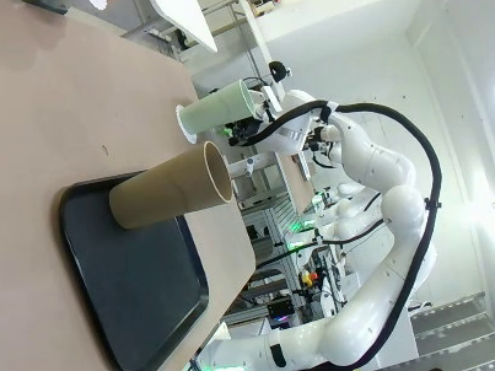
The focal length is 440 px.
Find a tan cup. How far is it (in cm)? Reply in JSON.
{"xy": [192, 182], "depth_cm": 55.0}
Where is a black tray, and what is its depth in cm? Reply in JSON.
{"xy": [143, 278], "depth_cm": 64.2}
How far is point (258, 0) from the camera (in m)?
4.009
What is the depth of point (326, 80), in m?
4.555
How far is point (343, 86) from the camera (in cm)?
451.3
